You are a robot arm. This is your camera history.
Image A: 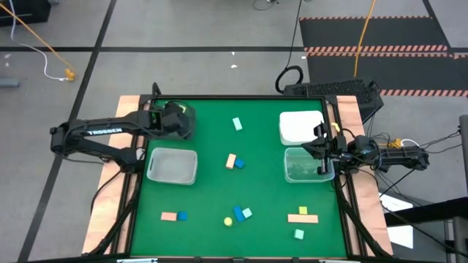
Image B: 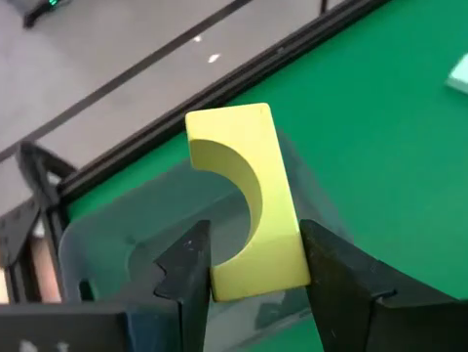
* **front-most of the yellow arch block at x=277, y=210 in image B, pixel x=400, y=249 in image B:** yellow arch block at x=277, y=210 in image B
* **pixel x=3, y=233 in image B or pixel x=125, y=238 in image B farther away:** pixel x=3, y=233 in image B
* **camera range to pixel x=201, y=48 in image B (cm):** 146
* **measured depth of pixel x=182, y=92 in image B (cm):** 139
